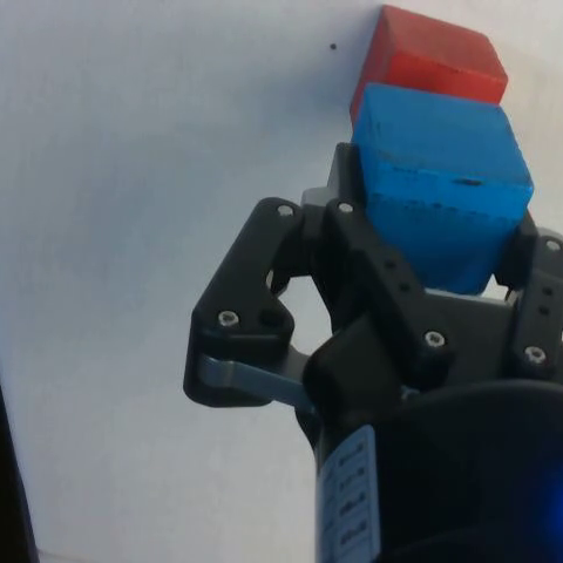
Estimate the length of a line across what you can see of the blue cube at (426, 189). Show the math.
True span ≈ 4.5 cm
Endpoints: (364, 178), (526, 208)
Span in the image = √((526 − 364)² + (208 − 178)²) = 165 px
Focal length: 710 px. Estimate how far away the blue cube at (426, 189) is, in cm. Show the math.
Depth = focal length × true span ÷ span in the image = 710 × 4.5 ÷ 165 = 19.4 cm
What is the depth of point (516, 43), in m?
0.319
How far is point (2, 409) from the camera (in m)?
0.464
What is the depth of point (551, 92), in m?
0.335
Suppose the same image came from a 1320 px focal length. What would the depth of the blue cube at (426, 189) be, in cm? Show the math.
Depth = focal length × true span ÷ span in the image = 1320 × 4.5 ÷ 165 = 36.0 cm
